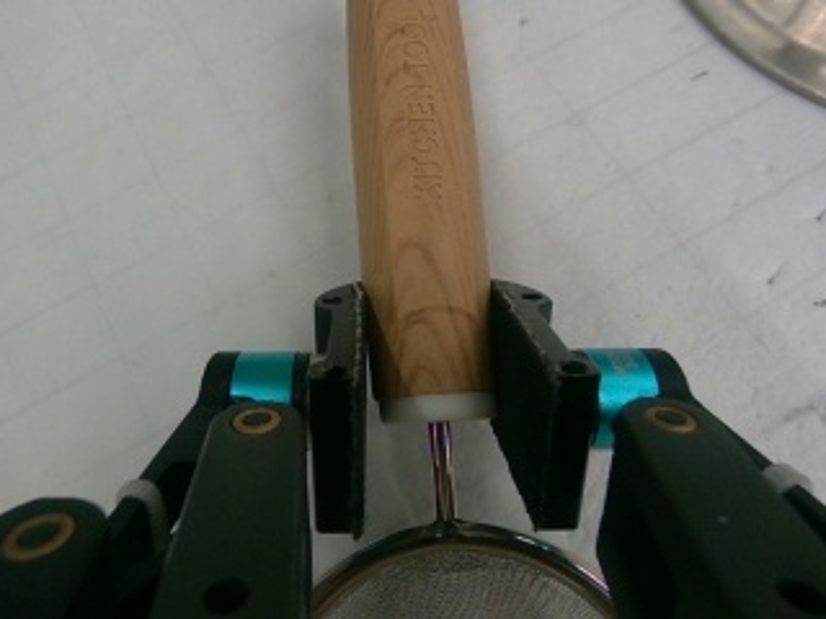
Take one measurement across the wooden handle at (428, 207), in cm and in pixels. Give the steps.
True span ≈ 2.1 cm
Edge pixels: (359, 213), (480, 203)
Span in pixels = √((480 - 359)² + (213 - 203)²) = 121 px
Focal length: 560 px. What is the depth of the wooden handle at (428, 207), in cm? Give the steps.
Distance from the camera = focal length · true span / span in pixels = 560 · 2.1 / 121 = 9.7 cm
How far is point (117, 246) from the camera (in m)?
0.132
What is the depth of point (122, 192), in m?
0.137
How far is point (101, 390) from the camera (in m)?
0.121
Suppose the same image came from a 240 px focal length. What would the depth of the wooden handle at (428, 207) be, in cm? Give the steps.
Distance from the camera = focal length · true span / span in pixels = 240 · 2.1 / 121 = 4.2 cm
